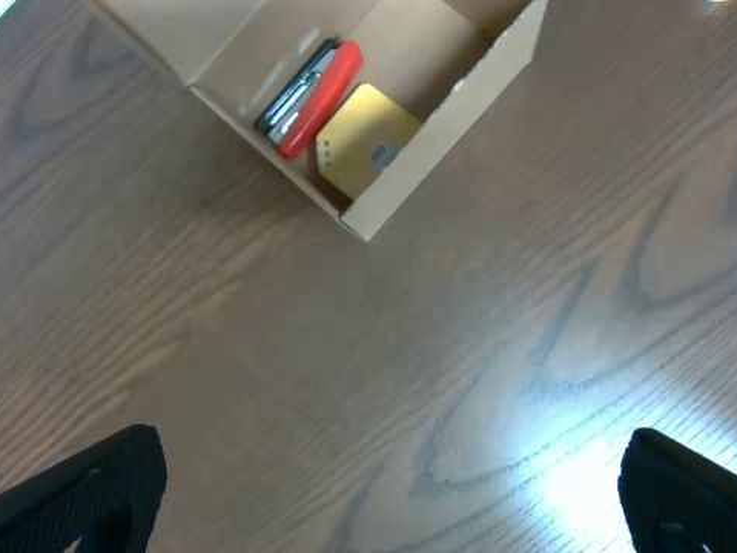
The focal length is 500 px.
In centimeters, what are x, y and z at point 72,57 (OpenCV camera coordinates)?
(-26.9, -19.9, 46.0)

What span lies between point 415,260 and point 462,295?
46mm

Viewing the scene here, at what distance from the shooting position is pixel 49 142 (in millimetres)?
458

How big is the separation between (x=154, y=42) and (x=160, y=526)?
368mm

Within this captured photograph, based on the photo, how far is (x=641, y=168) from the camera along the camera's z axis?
363 mm

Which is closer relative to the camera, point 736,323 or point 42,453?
point 736,323

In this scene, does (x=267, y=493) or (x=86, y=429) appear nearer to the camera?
(x=267, y=493)

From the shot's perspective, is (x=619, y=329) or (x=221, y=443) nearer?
(x=619, y=329)

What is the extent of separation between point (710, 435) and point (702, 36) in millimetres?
294

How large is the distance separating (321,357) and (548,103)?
26.5cm

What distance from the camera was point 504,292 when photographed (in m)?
0.376

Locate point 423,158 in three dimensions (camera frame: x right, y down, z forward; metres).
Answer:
(0.037, -0.080, 0.337)

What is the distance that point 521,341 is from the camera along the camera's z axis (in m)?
0.371

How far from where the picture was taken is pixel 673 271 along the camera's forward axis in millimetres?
354

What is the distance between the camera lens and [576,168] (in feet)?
1.221

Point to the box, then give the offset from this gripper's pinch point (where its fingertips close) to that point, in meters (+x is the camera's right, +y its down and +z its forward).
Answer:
(421, 146), offset (0.030, -0.114, 0.212)

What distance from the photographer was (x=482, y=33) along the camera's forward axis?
39.2 cm

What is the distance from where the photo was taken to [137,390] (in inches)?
16.74
